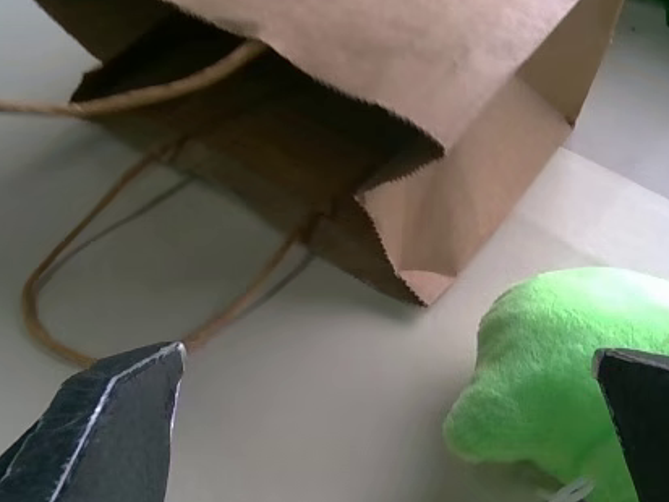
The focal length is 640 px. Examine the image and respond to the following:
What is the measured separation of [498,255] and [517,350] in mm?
74

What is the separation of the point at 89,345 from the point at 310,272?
0.264 feet

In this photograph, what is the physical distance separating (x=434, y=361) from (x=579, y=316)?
51 millimetres

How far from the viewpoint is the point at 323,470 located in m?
0.177

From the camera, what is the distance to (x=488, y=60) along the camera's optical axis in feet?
0.654

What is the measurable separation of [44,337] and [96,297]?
2.2cm

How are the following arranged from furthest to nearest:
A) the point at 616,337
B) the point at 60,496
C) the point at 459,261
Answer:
the point at 459,261 > the point at 616,337 > the point at 60,496

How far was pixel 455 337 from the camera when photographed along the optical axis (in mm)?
212

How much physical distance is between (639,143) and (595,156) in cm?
2.4

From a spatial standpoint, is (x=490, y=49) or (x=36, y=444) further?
(x=490, y=49)

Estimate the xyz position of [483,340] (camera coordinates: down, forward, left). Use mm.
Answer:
(27, 190, -45)

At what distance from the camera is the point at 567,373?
16.1 cm

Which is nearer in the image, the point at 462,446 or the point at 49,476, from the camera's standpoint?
the point at 49,476

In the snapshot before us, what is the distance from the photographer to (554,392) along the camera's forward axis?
0.161m

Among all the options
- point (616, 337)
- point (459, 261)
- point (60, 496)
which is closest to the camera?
point (60, 496)

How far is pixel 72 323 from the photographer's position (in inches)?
8.72

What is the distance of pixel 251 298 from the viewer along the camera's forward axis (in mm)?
229

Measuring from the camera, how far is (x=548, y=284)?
18.3 cm

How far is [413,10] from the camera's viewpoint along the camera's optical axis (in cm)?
21.1

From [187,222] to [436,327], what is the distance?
108 mm

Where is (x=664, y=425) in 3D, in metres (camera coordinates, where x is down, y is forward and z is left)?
(0.023, 0.081, -0.043)

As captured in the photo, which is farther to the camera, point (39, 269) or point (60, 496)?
point (39, 269)

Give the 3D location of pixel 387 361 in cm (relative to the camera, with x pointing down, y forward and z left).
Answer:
(3.6, 20.3, -1.7)
